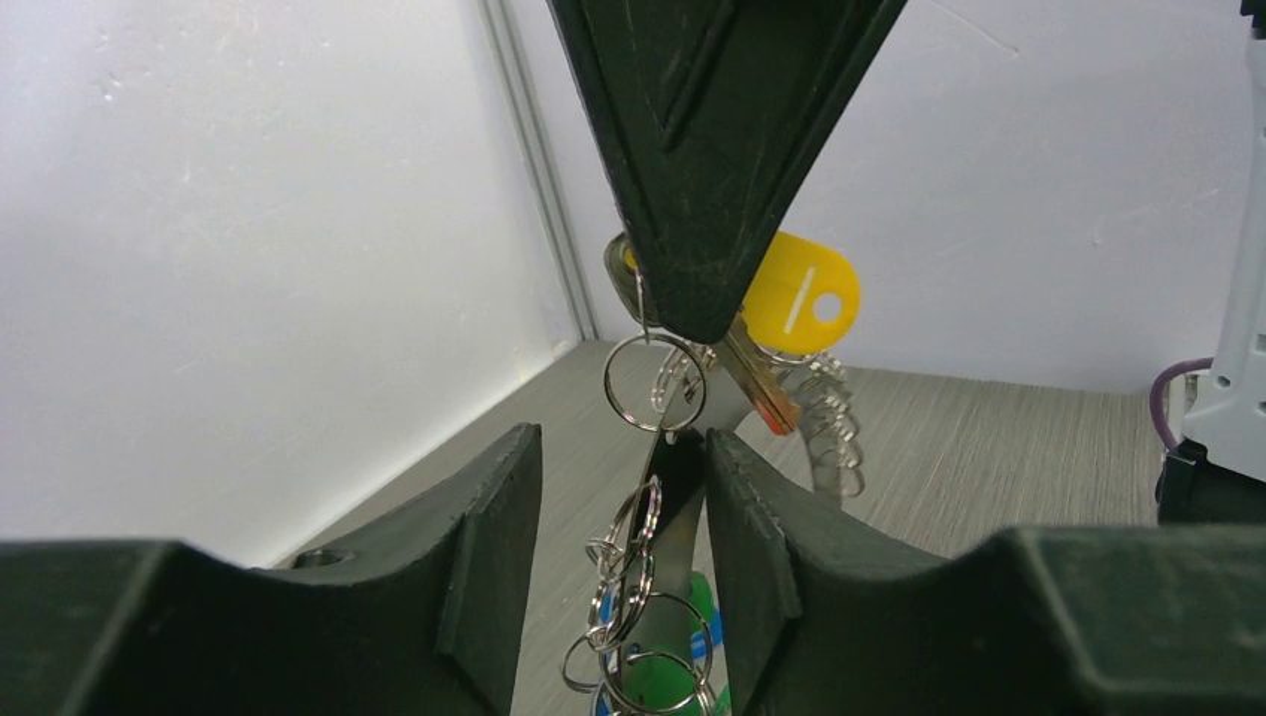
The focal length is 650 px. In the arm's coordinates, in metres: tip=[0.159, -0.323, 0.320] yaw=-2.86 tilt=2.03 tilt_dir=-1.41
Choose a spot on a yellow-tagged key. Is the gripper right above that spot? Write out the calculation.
Yellow-tagged key: at (806, 272)
Going straight down, the gripper lands: below the picture
Offset right in the picture ≈ 0.044 m
Offset up in the picture ≈ -0.012 m, after correcting for the viewing angle (in raw pixels, the point is above the landing spot)
Picture right, in the arm's axes = (cos(yaw), sin(yaw)) = (cos(-2.86), sin(-2.86)) = (-0.961, -0.278)
Picture up, in the arm's axes = (-sin(yaw), cos(yaw)) = (0.278, -0.961)
Move = offset right * picture right + offset up * picture up = 0.044 * (-0.961, -0.278) + (-0.012) * (0.278, -0.961) = (-0.046, -0.001) m
Target = tip + move = (0.159, -0.323) + (-0.046, -0.001) = (0.113, -0.324) m
Distance to move = sqrt((-0.046)^2 + (-0.001)^2) = 0.046 m
Lined up (within 0.02 m)? 0.046 >= 0.02, so no
